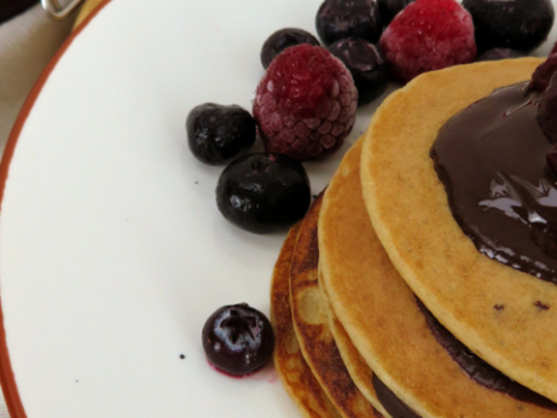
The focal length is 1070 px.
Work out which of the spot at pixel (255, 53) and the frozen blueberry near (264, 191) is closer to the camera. The frozen blueberry near (264, 191).
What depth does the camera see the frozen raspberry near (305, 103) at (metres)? Approx. 0.178 metres.
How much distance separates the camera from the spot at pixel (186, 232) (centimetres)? Approx. 17.3 centimetres.
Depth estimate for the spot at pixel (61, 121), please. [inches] Approx. 7.1 inches.
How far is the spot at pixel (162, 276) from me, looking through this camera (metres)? Approx. 0.167 metres.
